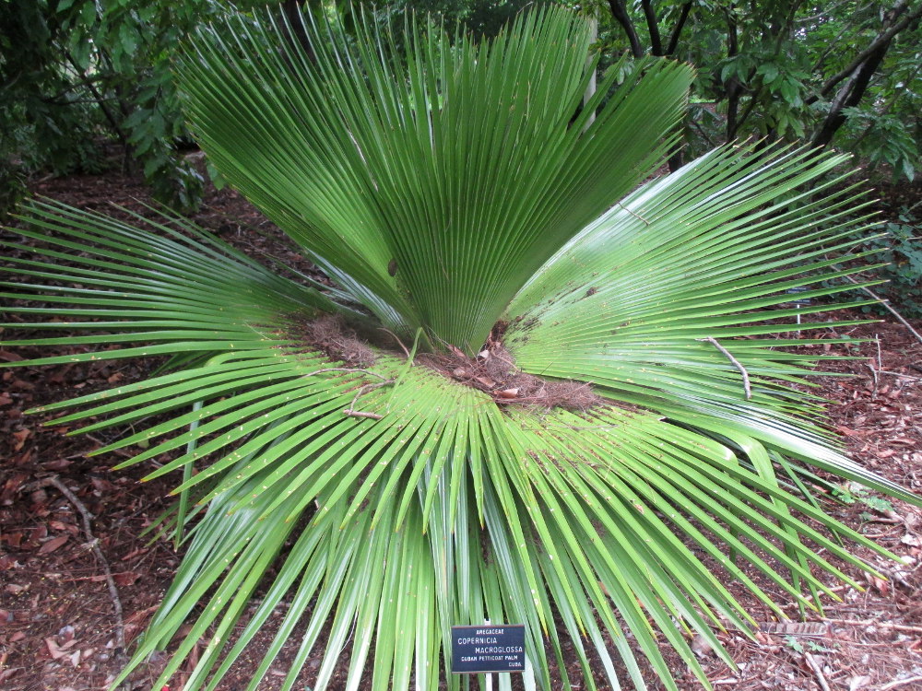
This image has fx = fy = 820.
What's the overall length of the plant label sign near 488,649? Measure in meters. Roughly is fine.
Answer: It's about 0.15 m long.
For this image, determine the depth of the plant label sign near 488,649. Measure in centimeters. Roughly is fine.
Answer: It's roughly 170 cm from the lens.
